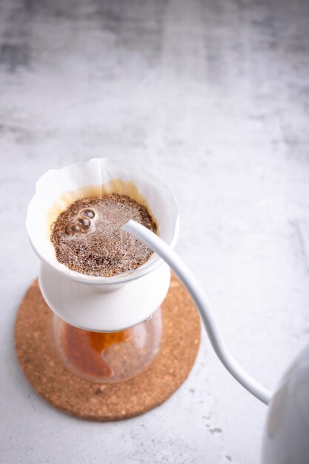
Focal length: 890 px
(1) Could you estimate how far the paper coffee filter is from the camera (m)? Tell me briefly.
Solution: 0.750 m or so.
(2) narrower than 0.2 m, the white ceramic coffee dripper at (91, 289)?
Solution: yep
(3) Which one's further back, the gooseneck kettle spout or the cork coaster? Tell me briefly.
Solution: That would be the cork coaster.
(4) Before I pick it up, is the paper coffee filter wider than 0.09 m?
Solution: yep
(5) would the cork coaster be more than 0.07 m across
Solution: yep
